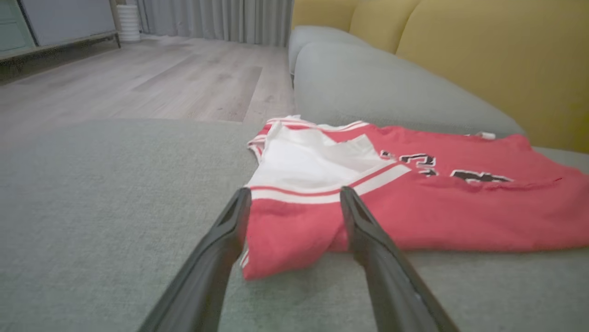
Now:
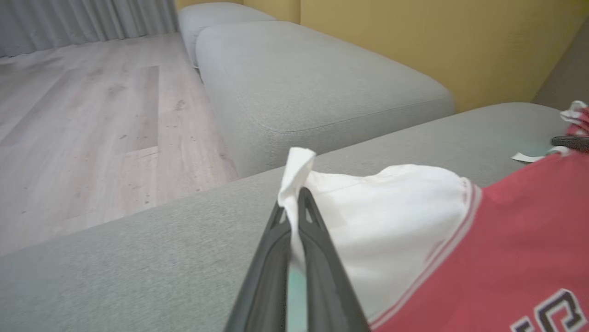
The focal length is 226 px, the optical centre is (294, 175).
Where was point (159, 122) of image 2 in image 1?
[249, 107]
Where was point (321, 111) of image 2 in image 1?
[387, 109]
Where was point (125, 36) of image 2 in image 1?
[244, 40]
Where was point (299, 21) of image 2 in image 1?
[394, 52]
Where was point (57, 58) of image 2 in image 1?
[189, 44]
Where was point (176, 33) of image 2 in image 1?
[284, 47]
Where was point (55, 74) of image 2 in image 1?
[185, 55]
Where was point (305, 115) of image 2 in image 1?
[371, 108]
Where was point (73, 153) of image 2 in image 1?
[181, 109]
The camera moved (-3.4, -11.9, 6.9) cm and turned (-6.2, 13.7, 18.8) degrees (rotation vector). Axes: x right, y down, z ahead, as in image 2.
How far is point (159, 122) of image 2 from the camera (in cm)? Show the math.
In image 1: (249, 107)
Lens distortion: small
With the camera's turn undone = (249, 107) rotated by (6.2, -13.7, -18.8) degrees = (159, 102)
Shift in y = 102 - 122 = -20 px
Pixels from centre = 102 - 175 = -73 px
Depth = (focal length * move down - pixels from centre * move ahead) / shift = (226 * (-11.9) - (-73) * 6.9) / (-20) = (-2689.4 - (-503.7)) / (-20) = -2185.7 / (-20) = 109.3 cm
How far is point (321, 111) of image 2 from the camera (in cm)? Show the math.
In image 1: (387, 109)
Lens distortion: small
With the camera's turn undone = (387, 109) rotated by (6.2, -13.7, -18.8) degrees = (303, 68)
Shift in y = 68 - 111 = -43 px
Pixels from centre = 68 - 175 = -107 px
Depth = (focal length * move down - pixels from centre * move ahead) / shift = (226 * (-11.9) - (-107) * 6.9) / (-43) = (-2689.4 - (-738.3)) / (-43) = -1951.1 / (-43) = 45.4 cm
